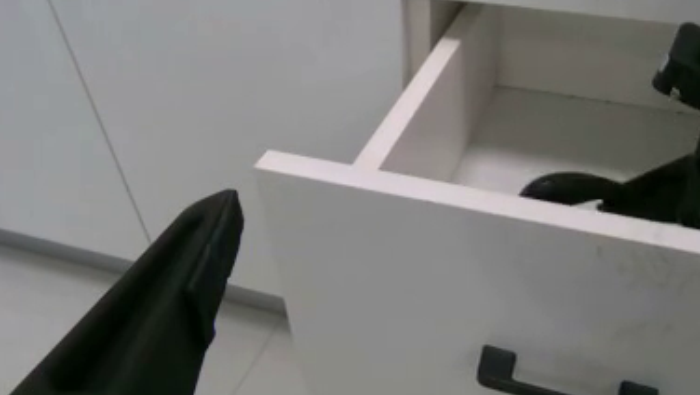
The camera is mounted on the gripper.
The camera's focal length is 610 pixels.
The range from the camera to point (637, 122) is 63.9cm.
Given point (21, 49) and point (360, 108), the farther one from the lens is point (21, 49).
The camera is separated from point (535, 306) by 31.7cm.
